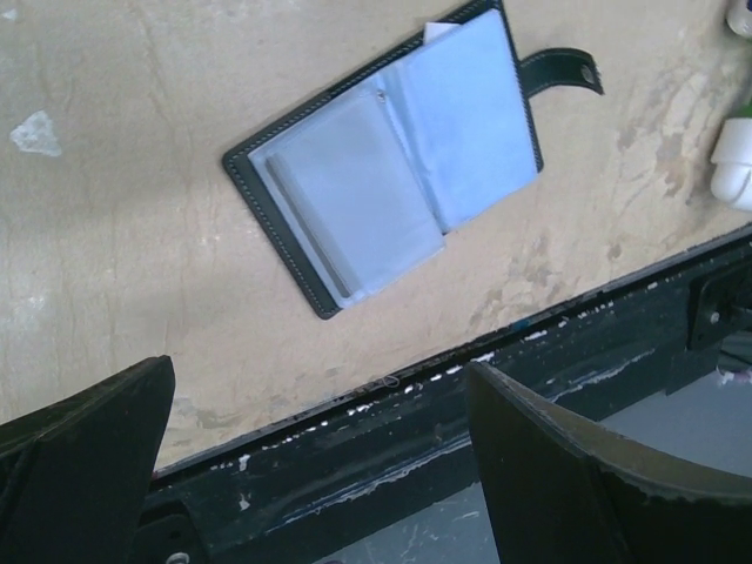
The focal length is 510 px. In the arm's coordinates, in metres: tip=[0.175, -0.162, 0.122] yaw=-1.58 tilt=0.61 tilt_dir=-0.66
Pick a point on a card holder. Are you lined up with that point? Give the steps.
Card holder: at (375, 169)
Spot straight below the gripper: (234, 257)
Error right in the picture ≈ 0.070 m
Error up in the picture ≈ 0.040 m
Picture right, in the arm's axes = (cos(yaw), sin(yaw)) = (cos(-1.58), sin(-1.58)) = (-0.009, -1.000)
Picture up, in the arm's axes = (-sin(yaw), cos(yaw)) = (1.000, -0.009)
Move = error right × picture right + error up × picture up = 0.070 × (-0.009, -1.000) + 0.040 × (1.000, -0.009) = (0.039, -0.070) m
New position = tip + move = (0.175, -0.162) + (0.039, -0.070) = (0.214, -0.232) m
Distance to move = √(0.039² + (-0.070)²) = 0.080 m
Lined up (within 0.02 m)? 0.080 ≥ 0.02, so no
